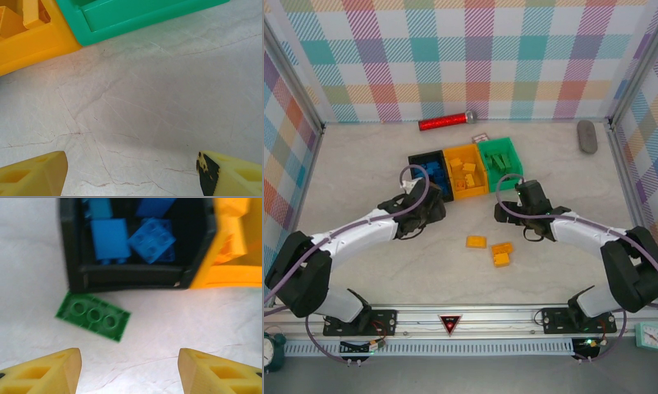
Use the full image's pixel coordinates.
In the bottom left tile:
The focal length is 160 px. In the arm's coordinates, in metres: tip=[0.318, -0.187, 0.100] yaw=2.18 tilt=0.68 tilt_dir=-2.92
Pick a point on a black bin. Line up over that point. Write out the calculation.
Black bin: pixel (131, 275)
Where the gripper would land: (106, 341)
Offset right in the picture ≈ 0.014 m
Offset up in the picture ≈ 0.062 m
Picture right, in the arm's axes = (cos(yaw), sin(yaw)) = (cos(2.18), sin(2.18)) = (-0.572, 0.820)
Picture up, in the arm's axes = (-sin(yaw), cos(yaw)) = (-0.820, -0.572)
Move = offset right × picture right + offset up × picture up = 0.014 × (-0.572, 0.820) + 0.062 × (-0.820, -0.572) = (-0.059, -0.024) m
Target = tip + move = (0.318, -0.187) + (-0.059, -0.024) = (0.259, -0.211) m
Length of the move = √((-0.059)² + (-0.024)²) = 0.064 m
Lined up before moving (within 0.02 m)? 0.064 ≥ 0.02, so no
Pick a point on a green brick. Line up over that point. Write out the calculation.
Green brick: pixel (93, 316)
Where the gripper would land: (106, 341)
Offset right in the picture ≈ -0.016 m
Offset up in the picture ≈ 0.026 m
Picture right, in the arm's axes = (cos(yaw), sin(yaw)) = (cos(2.18), sin(2.18)) = (-0.572, 0.820)
Picture up, in the arm's axes = (-sin(yaw), cos(yaw)) = (-0.820, -0.572)
Move = offset right × picture right + offset up × picture up = -0.016 × (-0.572, 0.820) + 0.026 × (-0.820, -0.572) = (-0.012, -0.028) m
Target = tip + move = (0.318, -0.187) + (-0.012, -0.028) = (0.306, -0.215) m
Length of the move = √((-0.012)² + (-0.028)²) = 0.030 m
Lined up before moving (within 0.02 m)? 0.030 ≥ 0.02, so no
